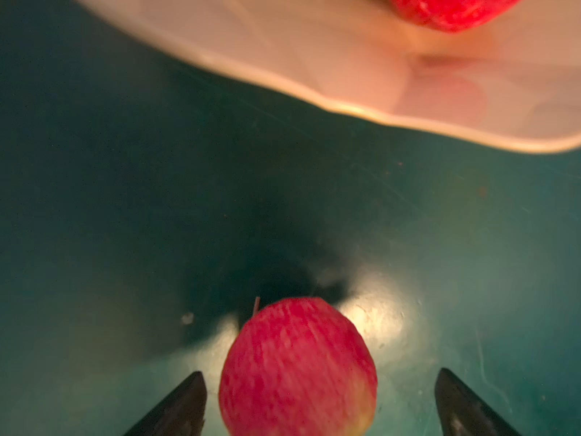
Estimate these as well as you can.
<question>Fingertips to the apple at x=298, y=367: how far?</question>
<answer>~0.018 meters.</answer>
